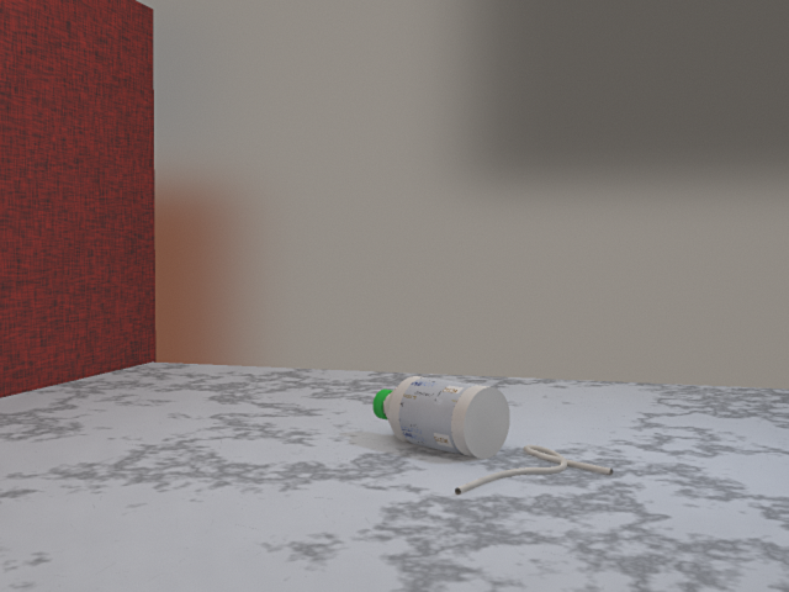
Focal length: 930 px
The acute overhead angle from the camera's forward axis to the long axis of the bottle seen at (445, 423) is 44 degrees.
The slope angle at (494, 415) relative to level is 90 degrees.
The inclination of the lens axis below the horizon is 3 degrees.
